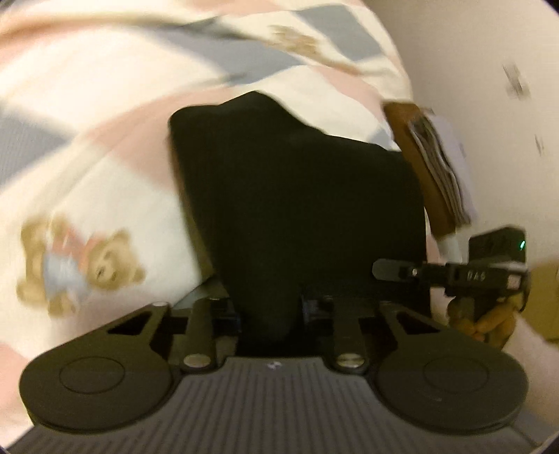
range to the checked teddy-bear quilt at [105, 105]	13 centimeters
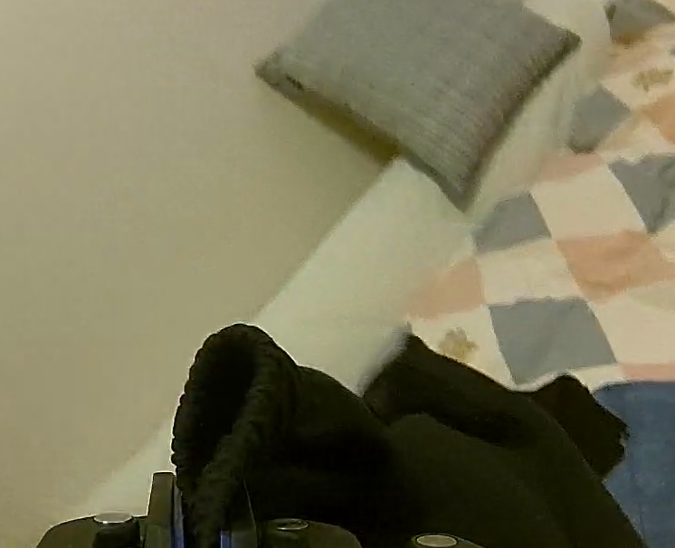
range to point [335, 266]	107 centimeters
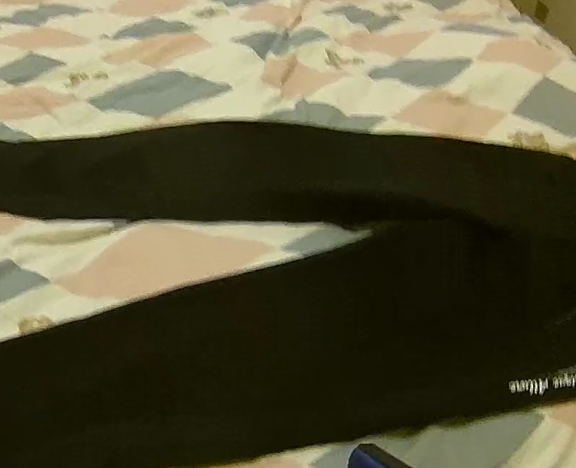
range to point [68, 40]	92 centimeters
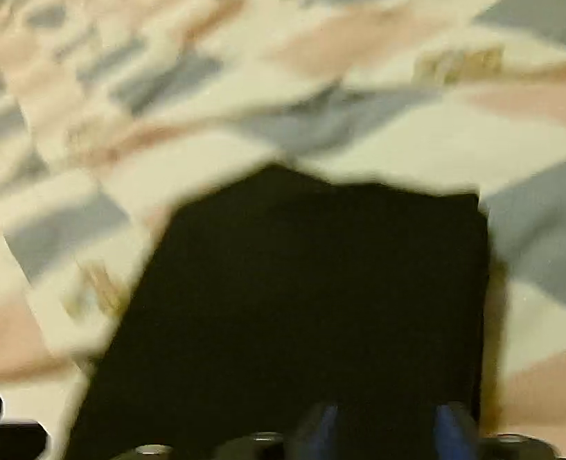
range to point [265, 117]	49 centimeters
